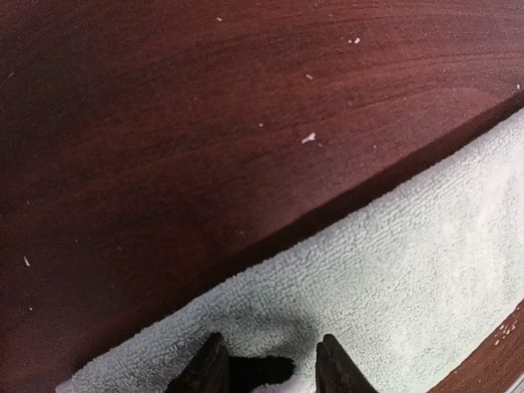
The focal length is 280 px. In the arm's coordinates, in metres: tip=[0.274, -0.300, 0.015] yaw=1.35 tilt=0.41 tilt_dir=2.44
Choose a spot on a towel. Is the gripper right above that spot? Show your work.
Towel: pixel (413, 277)
Spot straight below the gripper: (271, 344)
Gap right in the picture ≈ 0.062 m
Gap up in the picture ≈ 0.021 m
Picture right, in the arm's axes = (cos(yaw), sin(yaw)) = (cos(1.35), sin(1.35)) = (0.219, 0.976)
Picture up, in the arm's axes = (-sin(yaw), cos(yaw)) = (-0.976, 0.219)
Move = gap right × picture right + gap up × picture up = 0.062 × (0.219, 0.976) + 0.021 × (-0.976, 0.219) = (-0.007, 0.065) m
New position = tip + move = (0.274, -0.300) + (-0.007, 0.065) = (0.267, -0.235) m
Length of the move = √((-0.007)² + 0.065²) = 0.065 m
Lined up (within 0.02 m)? 0.065 ≥ 0.02, so no
